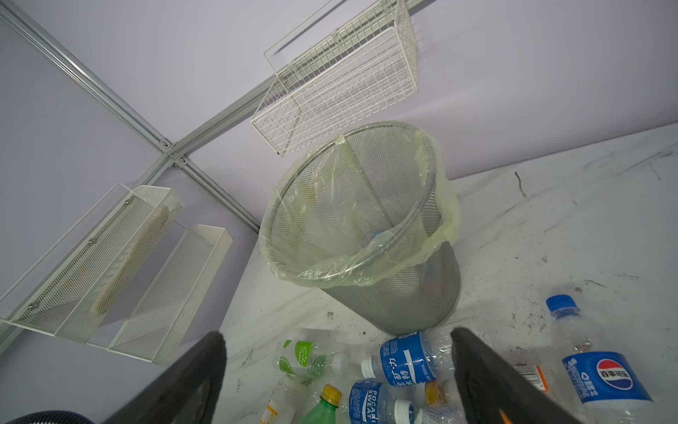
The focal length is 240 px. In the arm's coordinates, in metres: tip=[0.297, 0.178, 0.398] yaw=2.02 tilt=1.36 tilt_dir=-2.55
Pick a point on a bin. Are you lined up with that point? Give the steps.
Bin: pixel (366, 227)
Going straight down, the gripper lands: below the picture
Error right in the picture ≈ -0.093 m
Error up in the picture ≈ 0.332 m
Picture right, in the arm's axes = (cos(yaw), sin(yaw)) = (cos(2.02), sin(2.02)) = (-0.434, 0.901)
Picture up, in the arm's axes = (-sin(yaw), cos(yaw)) = (-0.901, -0.434)
Move = error right × picture right + error up × picture up = -0.093 × (-0.434, 0.901) + 0.332 × (-0.901, -0.434) = (-0.259, -0.228) m
New position = tip + move = (0.297, 0.178) + (-0.259, -0.228) = (0.038, -0.050) m
Length of the move = √((-0.259)² + (-0.228)²) = 0.345 m
Lined up (within 0.02 m)? 0.345 ≥ 0.02, so no
